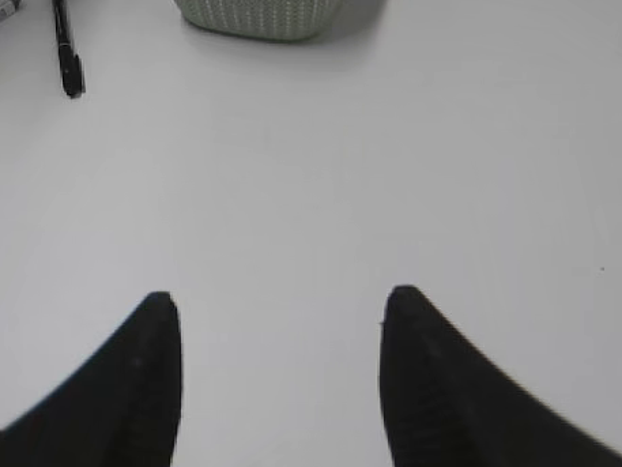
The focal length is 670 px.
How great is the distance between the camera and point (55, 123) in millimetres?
454

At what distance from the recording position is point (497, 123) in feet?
1.516

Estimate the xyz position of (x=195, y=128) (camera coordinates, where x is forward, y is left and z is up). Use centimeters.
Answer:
(45.3, 7.9, 7.2)

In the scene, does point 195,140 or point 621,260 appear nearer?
point 621,260

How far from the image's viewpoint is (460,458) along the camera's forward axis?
8.0 cm

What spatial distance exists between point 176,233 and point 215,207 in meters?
0.030

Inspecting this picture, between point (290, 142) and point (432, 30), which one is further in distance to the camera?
point (432, 30)

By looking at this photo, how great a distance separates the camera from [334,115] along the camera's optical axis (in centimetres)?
46.3

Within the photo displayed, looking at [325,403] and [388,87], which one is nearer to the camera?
[325,403]

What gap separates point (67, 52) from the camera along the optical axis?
48.4cm

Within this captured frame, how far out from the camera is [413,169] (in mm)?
436

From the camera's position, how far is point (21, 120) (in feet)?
1.490

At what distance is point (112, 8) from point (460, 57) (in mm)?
278

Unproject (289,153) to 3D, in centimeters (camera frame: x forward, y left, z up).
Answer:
(44.2, 1.5, 5.4)

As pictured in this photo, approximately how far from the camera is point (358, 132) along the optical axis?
0.454 metres

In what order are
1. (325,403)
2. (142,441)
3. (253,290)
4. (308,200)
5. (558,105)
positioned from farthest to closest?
(558,105)
(308,200)
(253,290)
(325,403)
(142,441)

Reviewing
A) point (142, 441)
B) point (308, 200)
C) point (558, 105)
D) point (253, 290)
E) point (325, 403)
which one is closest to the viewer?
point (142, 441)

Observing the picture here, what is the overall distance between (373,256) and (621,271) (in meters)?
0.142

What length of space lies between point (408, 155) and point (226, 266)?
14.5 centimetres

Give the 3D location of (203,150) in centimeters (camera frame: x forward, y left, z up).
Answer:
(44.1, 7.2, 5.5)

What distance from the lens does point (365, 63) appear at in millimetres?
495

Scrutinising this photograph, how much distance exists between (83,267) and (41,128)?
0.122m
